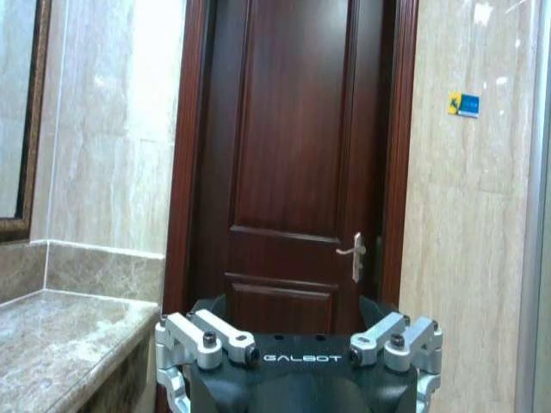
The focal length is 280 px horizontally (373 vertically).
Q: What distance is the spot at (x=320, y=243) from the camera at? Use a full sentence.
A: The distance between the lens and the spot at (x=320, y=243) is 108.9 cm.
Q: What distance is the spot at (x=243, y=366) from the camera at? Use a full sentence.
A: The distance between the lens and the spot at (x=243, y=366) is 12.6 cm.
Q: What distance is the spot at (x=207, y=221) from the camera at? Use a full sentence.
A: The distance between the lens and the spot at (x=207, y=221) is 105.1 cm.
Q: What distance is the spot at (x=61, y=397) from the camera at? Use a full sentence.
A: The distance between the lens and the spot at (x=61, y=397) is 44.6 cm.
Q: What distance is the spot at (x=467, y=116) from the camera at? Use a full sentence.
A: The distance between the lens and the spot at (x=467, y=116) is 106.1 cm.
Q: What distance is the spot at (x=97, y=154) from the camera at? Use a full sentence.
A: The distance between the lens and the spot at (x=97, y=154) is 93.2 cm.
